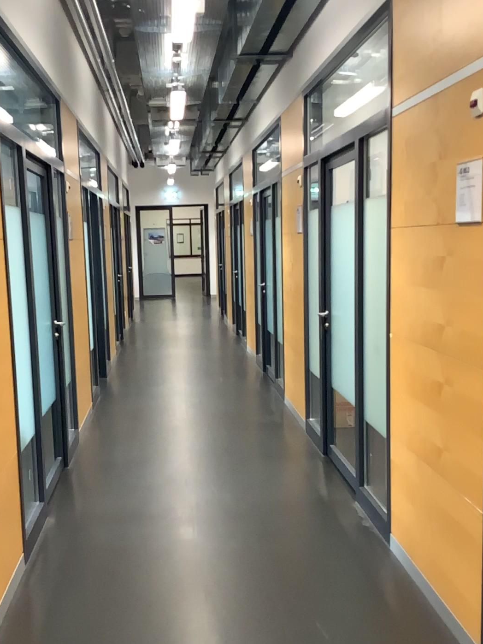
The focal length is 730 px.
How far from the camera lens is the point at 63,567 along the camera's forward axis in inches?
136

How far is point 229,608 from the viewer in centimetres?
306

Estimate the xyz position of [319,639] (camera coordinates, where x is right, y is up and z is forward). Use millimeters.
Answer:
(297, -1217, 2817)

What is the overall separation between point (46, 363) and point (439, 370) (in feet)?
7.60

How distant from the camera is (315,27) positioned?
15.7 feet

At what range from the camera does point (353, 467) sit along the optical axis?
15.4 feet

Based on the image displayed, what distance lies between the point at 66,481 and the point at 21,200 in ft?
6.29

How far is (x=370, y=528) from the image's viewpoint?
152 inches

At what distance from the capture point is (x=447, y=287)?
2.89 m

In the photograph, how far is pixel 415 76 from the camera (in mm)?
3011

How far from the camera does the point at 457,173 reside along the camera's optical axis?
2.70 metres

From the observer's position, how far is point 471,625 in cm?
271

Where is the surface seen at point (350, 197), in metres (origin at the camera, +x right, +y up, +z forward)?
(0.69, 0.79, 4.69)

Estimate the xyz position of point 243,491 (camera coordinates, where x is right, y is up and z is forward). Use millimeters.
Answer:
(9, -1034, 4483)

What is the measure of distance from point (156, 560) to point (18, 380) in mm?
1095

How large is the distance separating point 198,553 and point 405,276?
1676mm

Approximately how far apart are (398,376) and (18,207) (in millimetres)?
2063
